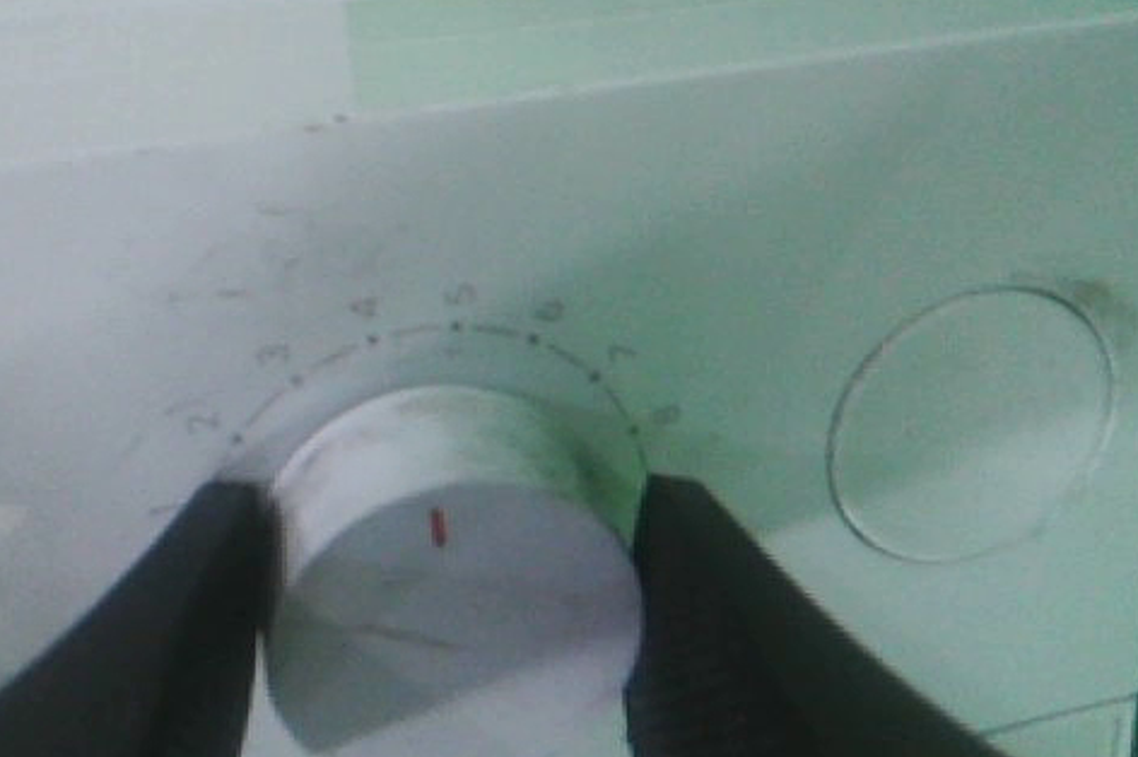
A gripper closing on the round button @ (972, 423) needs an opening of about 3.2 cm.
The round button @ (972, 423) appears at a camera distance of 12.6 cm.
